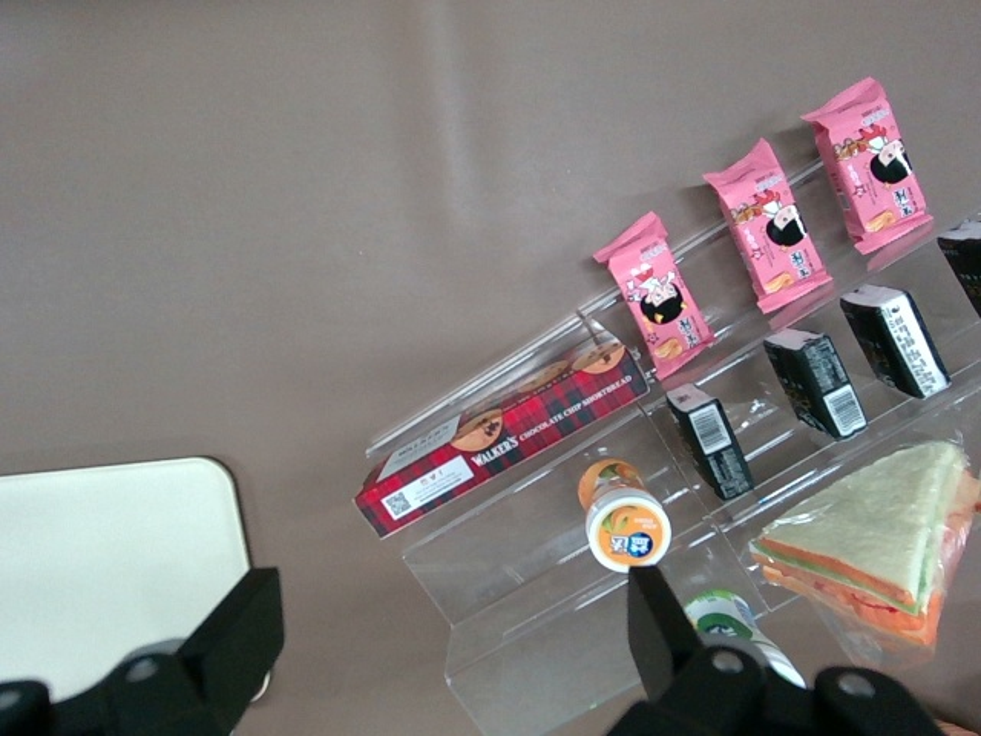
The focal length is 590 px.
<question>which way to nudge the arm for the sandwich at x=874, y=529, left or right
Options: left | right</question>
<answer>right</answer>
<question>Where's the orange-lidded jar at x=626, y=529 relative to the claw, left or right?
Options: right | left</question>
<answer>right</answer>
<question>How far would my fingertips travel in a straight line to get to the tartan cookie box at x=498, y=437?
Options: 29.4 cm | 49.7 cm</question>
<answer>29.4 cm</answer>
<question>Looking down the gripper's axis, how far ahead of the tips is the sandwich at x=874, y=529?
Options: 29.1 cm | 18.4 cm</question>
<answer>18.4 cm</answer>
